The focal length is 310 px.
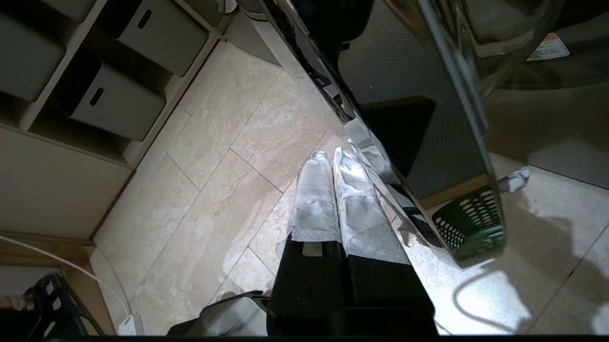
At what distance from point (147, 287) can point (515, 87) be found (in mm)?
1343

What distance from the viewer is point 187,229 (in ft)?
3.901

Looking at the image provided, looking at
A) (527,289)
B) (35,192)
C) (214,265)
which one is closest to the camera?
(527,289)

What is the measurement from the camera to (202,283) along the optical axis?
1058mm

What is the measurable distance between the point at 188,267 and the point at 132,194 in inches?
23.56

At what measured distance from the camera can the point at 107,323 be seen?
1.238 metres

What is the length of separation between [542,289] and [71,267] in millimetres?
1754

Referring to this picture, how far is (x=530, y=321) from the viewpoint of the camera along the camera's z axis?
0.579 metres

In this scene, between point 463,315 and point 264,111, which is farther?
point 264,111

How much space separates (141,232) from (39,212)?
0.452 meters

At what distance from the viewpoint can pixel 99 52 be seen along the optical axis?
140.9cm

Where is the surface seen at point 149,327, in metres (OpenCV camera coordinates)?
(-0.582, 0.594, 1.137)

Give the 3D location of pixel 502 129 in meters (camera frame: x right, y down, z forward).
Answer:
(0.367, -0.075, 0.563)

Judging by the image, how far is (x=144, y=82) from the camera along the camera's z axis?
1536mm

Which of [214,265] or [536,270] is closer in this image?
[536,270]

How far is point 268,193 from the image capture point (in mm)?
1028

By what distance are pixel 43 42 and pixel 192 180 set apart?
70.0cm

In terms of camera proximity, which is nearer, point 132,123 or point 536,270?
point 536,270

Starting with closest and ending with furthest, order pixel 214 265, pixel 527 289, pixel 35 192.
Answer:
pixel 527 289
pixel 214 265
pixel 35 192

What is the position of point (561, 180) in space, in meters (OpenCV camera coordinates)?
(0.527, 0.022, 0.619)

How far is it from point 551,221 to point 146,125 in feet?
5.078

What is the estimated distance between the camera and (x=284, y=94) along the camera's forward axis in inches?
44.70

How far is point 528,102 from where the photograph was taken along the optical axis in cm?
44.5
